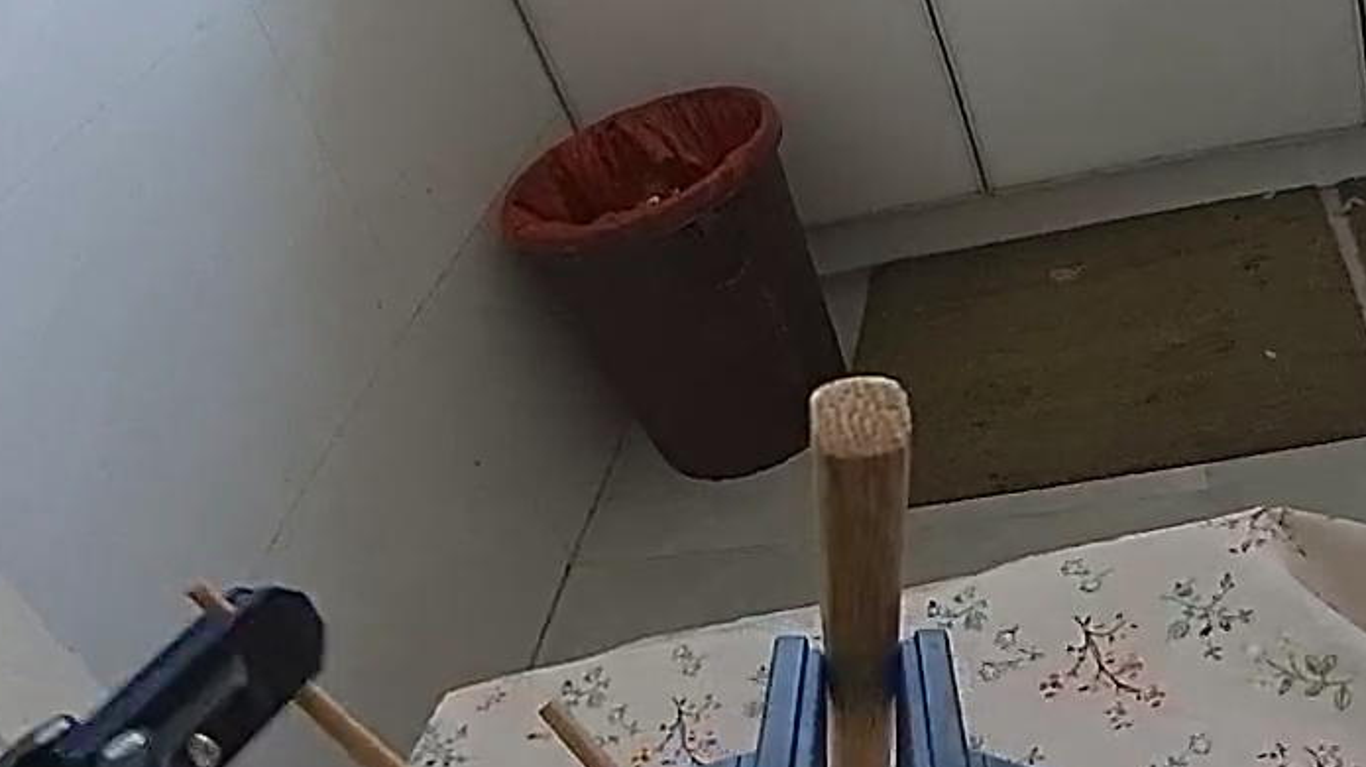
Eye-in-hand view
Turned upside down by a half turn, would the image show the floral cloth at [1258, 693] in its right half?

no

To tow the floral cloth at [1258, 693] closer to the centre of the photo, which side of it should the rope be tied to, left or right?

left

